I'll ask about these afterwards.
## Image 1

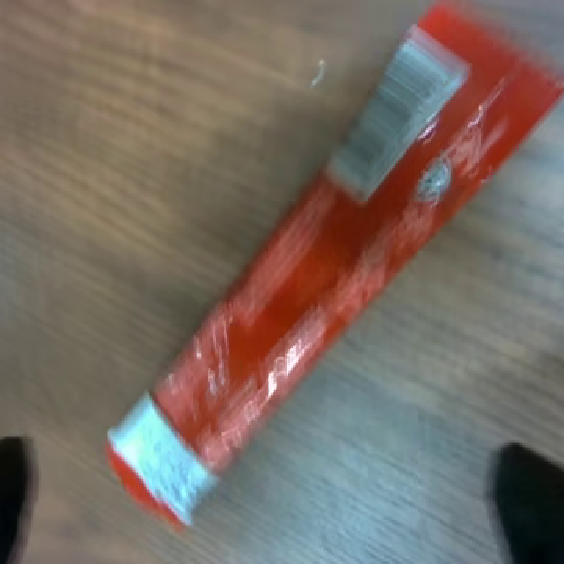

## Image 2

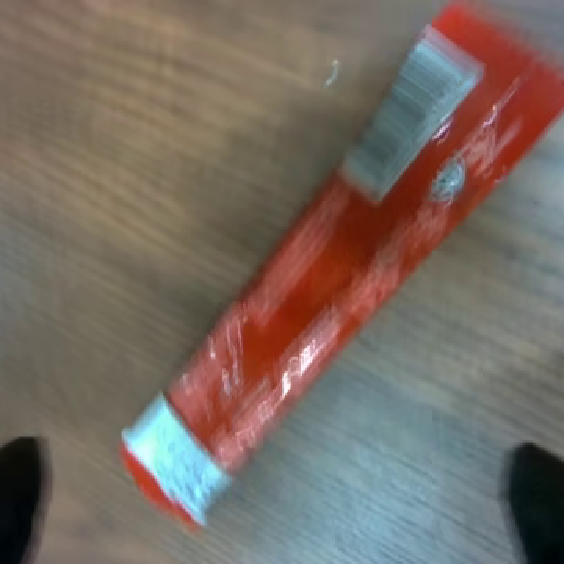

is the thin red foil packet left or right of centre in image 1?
Right
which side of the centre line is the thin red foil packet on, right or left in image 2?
Right
